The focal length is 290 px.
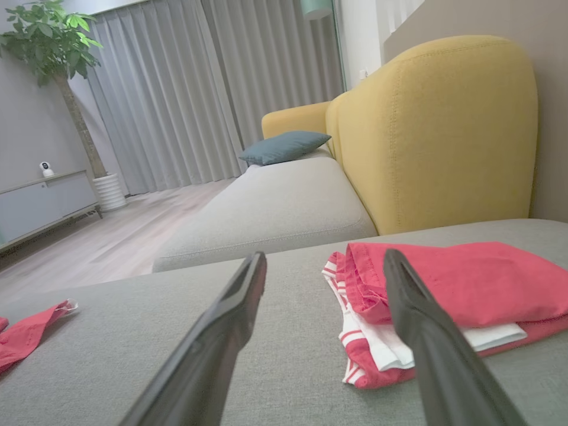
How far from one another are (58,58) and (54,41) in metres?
0.15

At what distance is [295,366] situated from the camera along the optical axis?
9.53 inches

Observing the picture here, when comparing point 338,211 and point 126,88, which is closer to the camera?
point 338,211

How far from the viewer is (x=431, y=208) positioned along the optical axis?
1.836ft

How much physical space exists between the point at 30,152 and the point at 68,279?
1920mm

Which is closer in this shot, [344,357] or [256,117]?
[344,357]

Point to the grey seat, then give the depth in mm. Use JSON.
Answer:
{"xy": [131, 335], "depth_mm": 345}

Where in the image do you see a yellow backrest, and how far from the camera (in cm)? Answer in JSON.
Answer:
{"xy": [439, 130], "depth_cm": 51.5}

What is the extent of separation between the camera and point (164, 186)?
13.620 feet

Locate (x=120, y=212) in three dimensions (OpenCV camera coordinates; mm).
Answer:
(-1694, -1, 3274)

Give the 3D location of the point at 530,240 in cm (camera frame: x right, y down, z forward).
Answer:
(34.2, 3.7, 36.0)

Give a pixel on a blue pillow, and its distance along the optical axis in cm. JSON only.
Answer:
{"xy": [285, 147], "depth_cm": 177.7}

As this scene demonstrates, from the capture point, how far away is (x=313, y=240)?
660 mm

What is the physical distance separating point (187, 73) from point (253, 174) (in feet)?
9.28

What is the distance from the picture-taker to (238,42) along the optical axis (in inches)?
140.32

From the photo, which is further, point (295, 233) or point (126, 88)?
point (126, 88)

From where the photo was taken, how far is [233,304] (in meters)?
0.08

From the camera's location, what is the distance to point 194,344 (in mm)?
70

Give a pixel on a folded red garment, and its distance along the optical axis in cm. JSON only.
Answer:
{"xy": [474, 284], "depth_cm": 24.2}

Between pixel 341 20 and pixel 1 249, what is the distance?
3448 millimetres

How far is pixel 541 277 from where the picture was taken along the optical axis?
23.2 centimetres
